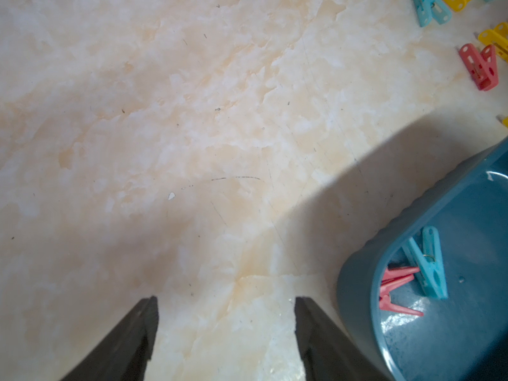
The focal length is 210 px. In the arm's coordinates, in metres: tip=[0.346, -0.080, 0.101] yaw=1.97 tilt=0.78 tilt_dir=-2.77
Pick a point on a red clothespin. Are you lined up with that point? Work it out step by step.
Red clothespin: pixel (393, 282)
Spot straight below the gripper: (222, 286)
Gap right in the picture: about 0.141 m
Gap up in the picture: about 0.002 m
Picture right, in the arm's axes = (cos(yaw), sin(yaw)) = (cos(1.97), sin(1.97)) = (-0.389, 0.921)
Picture up, in the arm's axes = (-sin(yaw), cos(yaw)) = (-0.921, -0.389)
Move = gap right * picture right + gap up * picture up = 0.141 * (-0.389, 0.921) + 0.002 * (-0.921, -0.389) = (-0.057, 0.129) m
New position = tip + move = (0.346, -0.080) + (-0.057, 0.129) = (0.289, 0.049) m
Length of the move = sqrt((-0.057)^2 + 0.129^2) = 0.141 m
Lined up (within 0.02 m)? 0.141 >= 0.02, so no
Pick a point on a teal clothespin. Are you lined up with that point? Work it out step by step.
Teal clothespin: pixel (429, 259)
Spot straight below the gripper: (222, 286)
Gap right in the picture: about 0.178 m
Gap up in the picture: about 0.019 m
Picture right, in the arm's axes = (cos(yaw), sin(yaw)) = (cos(1.97), sin(1.97)) = (-0.389, 0.921)
Picture up, in the arm's axes = (-sin(yaw), cos(yaw)) = (-0.921, -0.389)
Move = gap right * picture right + gap up * picture up = 0.178 * (-0.389, 0.921) + 0.019 * (-0.921, -0.389) = (-0.087, 0.157) m
New position = tip + move = (0.346, -0.080) + (-0.087, 0.157) = (0.259, 0.077) m
Length of the move = sqrt((-0.087)^2 + 0.157^2) = 0.179 m
Lined up (within 0.02 m)? 0.179 >= 0.02, so no
